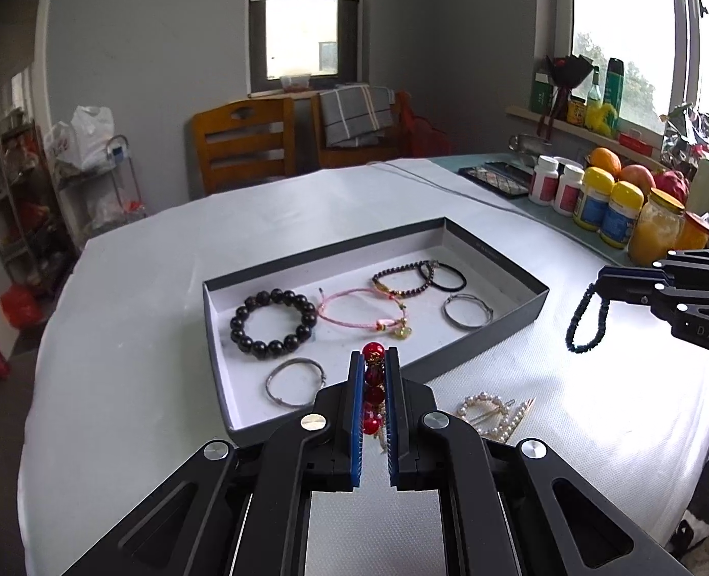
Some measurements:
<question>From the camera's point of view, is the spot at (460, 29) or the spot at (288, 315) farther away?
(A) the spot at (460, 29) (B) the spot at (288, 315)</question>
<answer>(A)</answer>
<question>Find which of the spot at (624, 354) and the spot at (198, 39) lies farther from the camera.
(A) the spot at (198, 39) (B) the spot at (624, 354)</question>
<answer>(A)</answer>
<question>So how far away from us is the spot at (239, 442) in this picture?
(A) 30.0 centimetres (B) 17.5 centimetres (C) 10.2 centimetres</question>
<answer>(B)</answer>
